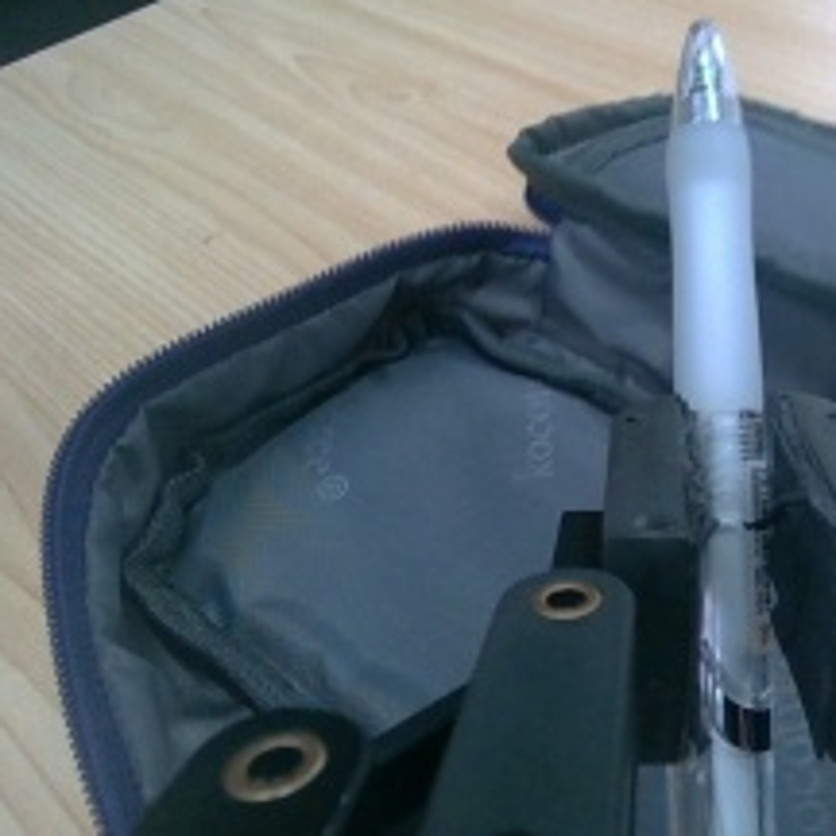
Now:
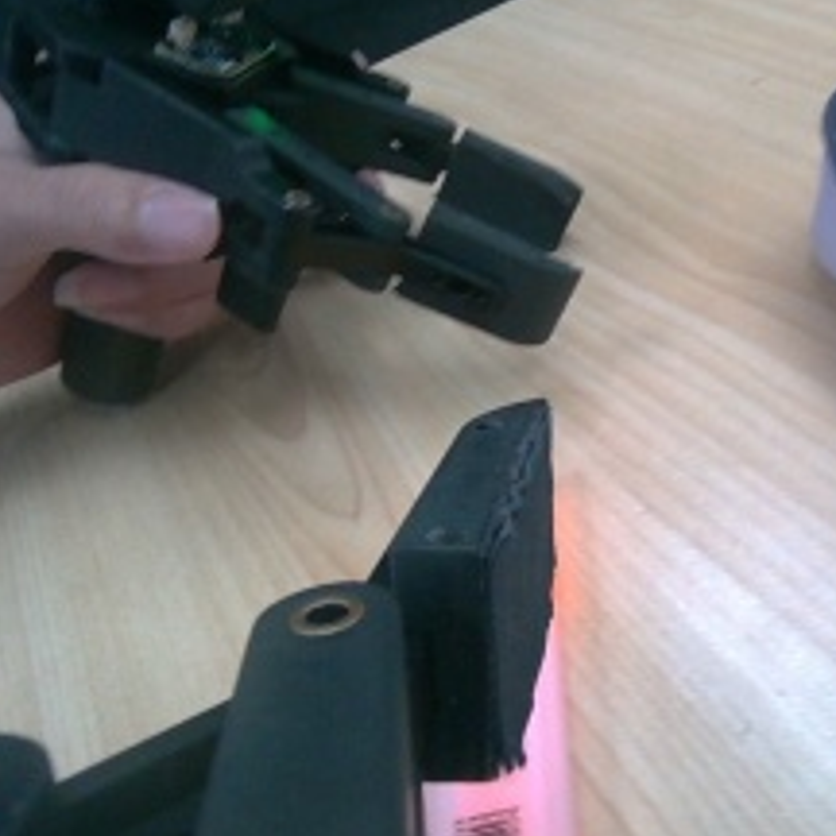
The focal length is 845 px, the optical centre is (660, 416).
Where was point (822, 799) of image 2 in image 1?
out of view
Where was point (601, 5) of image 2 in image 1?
[71, 103]
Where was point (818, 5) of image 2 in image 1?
[318, 121]
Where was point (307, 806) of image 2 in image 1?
on the gripper
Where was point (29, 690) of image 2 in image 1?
out of view
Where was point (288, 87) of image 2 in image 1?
out of view
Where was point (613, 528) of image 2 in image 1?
out of view
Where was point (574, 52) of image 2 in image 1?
[10, 178]
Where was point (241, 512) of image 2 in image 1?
out of view
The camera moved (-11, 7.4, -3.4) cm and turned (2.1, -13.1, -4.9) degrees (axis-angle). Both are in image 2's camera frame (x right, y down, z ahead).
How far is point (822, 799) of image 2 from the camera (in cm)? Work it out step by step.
In image 1: out of view, so can't triangulate
Estimated depth: about 14.2 cm
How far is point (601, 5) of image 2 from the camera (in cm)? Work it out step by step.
In image 1: (71, 103)
Lens distortion: small
Without the rotation = (71, 103) rotated by (-2.1, 13.1, 4.9) degrees = (350, 136)
Shift in x = 350 - 601 = -251 px
Pixels from centre = 350 - 660 = -310 px
Depth = (focal length * move right - pixels from centre * move ahead) / shift = (845 * (-11) - (-310) * (-3.4)) / (-251) = (-9295 - 1054) / (-251) = -10349 / (-251) = 41.2 cm
